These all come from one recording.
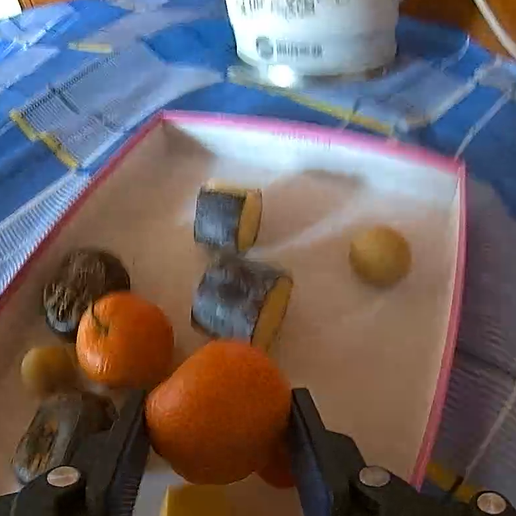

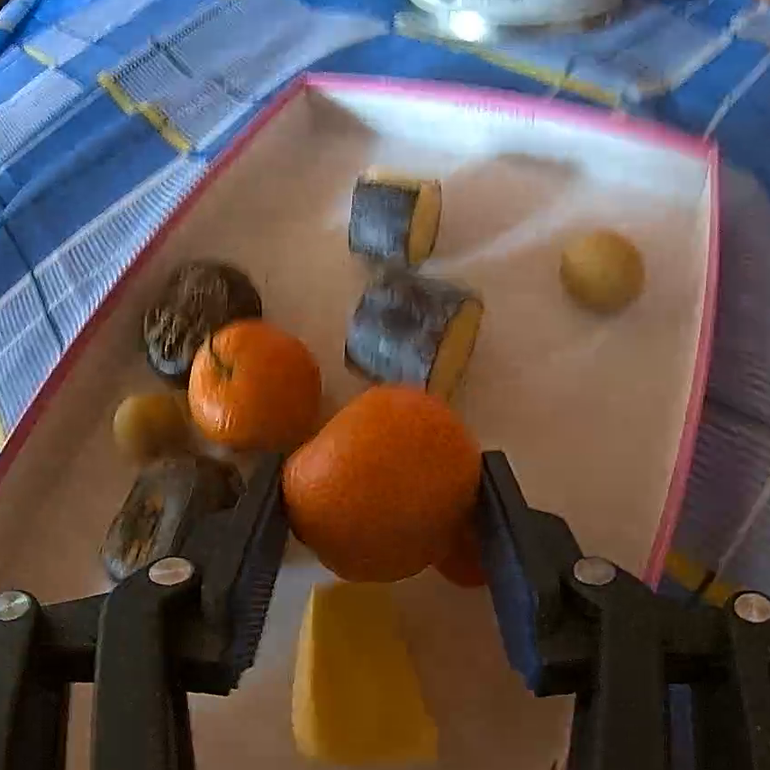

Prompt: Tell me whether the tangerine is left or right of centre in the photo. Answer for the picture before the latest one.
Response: Left

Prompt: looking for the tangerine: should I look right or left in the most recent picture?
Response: Left

